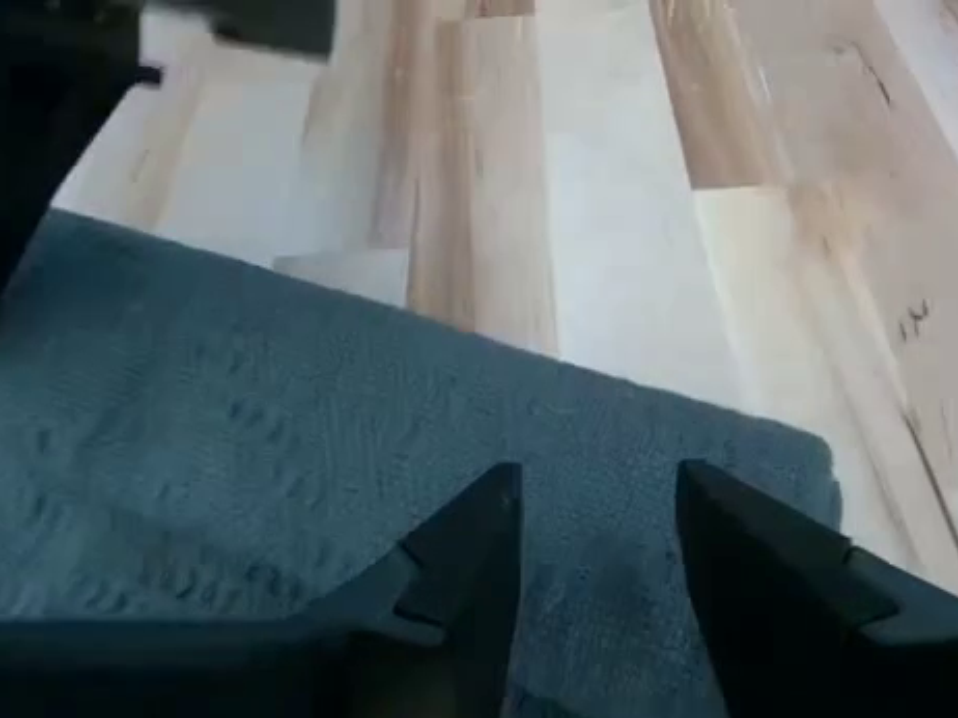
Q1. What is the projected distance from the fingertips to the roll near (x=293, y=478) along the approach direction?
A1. 0.032 m

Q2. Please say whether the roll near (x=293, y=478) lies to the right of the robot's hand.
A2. no

